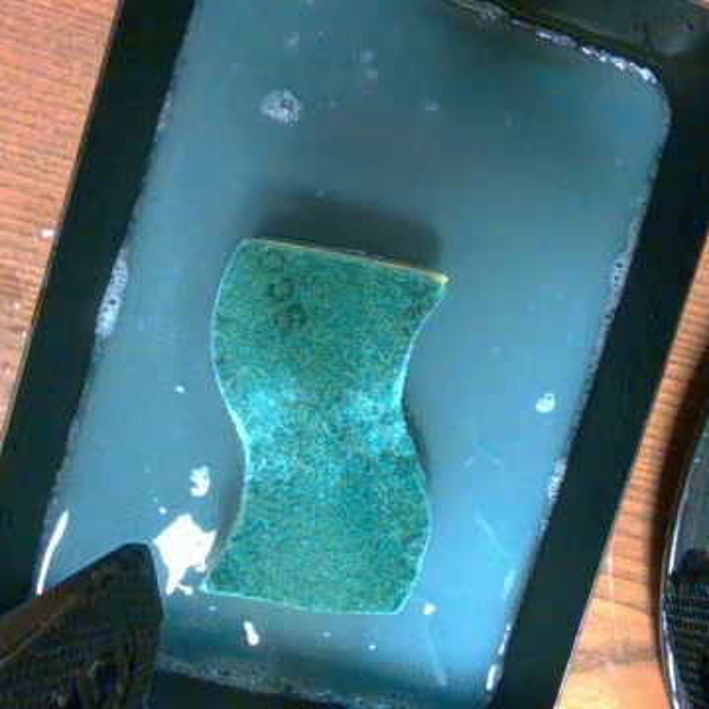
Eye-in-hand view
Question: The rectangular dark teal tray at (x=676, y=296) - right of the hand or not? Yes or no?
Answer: Yes.

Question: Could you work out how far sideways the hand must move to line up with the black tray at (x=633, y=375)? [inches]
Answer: right: 3.1

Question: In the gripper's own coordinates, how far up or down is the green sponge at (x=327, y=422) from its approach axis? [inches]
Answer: down: 1.4

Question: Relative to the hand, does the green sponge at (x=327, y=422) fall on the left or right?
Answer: left

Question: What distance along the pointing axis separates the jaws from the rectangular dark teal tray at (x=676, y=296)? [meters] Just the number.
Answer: 0.137

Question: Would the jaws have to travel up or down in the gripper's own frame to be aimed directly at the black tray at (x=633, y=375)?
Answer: down

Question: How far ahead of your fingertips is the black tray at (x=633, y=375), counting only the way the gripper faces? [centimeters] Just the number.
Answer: 13.3

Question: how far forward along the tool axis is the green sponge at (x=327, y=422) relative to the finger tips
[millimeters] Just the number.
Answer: 102

